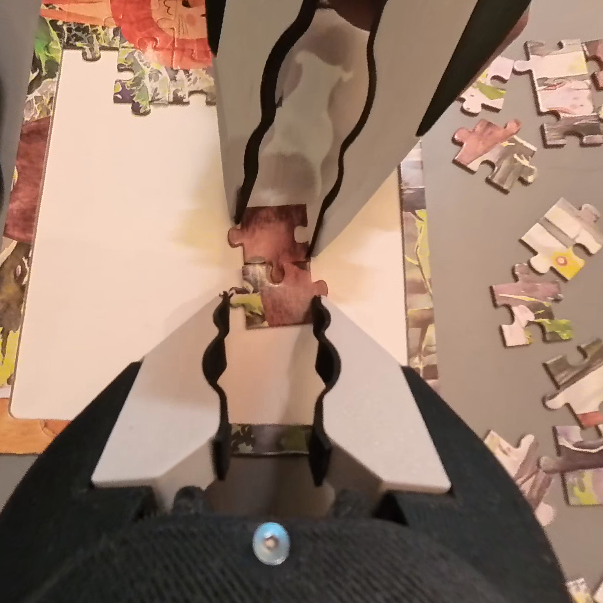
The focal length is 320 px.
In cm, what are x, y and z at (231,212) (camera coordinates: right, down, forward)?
(-3.5, -4.3, 15.6)

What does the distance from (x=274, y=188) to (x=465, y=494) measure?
0.153 m

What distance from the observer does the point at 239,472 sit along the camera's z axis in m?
0.135

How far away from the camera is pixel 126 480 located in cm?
5.7

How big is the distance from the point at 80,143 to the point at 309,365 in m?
0.169

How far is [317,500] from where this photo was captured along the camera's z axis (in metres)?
0.135

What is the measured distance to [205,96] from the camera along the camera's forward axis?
7.08 inches

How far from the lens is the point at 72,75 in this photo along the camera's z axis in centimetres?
17.5

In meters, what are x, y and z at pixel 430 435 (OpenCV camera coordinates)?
(0.029, 0.031, 0.072)

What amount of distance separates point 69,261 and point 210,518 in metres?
0.154

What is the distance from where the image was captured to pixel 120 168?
0.165m

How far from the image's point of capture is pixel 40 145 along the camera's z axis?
0.535 feet

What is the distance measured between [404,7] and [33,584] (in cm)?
16.0

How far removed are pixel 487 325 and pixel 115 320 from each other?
182 millimetres

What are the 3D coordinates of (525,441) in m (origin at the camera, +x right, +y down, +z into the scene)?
(0.102, 0.065, 0.151)

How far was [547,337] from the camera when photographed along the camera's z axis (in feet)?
0.538

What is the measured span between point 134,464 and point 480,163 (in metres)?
0.209

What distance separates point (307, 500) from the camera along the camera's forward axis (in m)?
0.135
